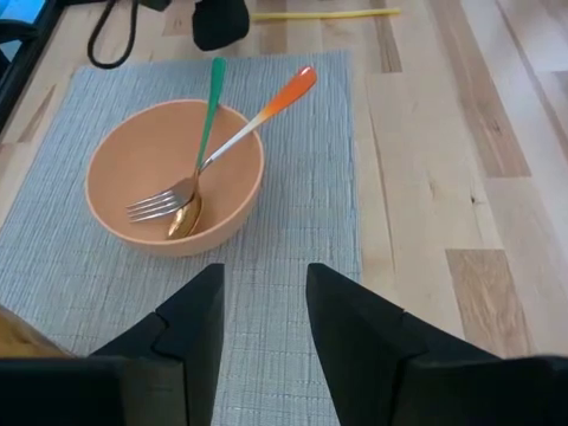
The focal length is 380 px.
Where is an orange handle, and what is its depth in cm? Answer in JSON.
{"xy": [303, 81], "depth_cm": 29.4}
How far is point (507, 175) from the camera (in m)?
0.346
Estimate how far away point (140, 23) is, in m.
0.559
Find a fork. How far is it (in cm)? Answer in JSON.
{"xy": [163, 202], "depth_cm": 35.0}
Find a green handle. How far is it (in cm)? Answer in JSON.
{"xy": [219, 81], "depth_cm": 33.9}
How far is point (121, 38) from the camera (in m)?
0.546
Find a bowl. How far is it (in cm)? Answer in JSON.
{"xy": [144, 154], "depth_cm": 36.1}
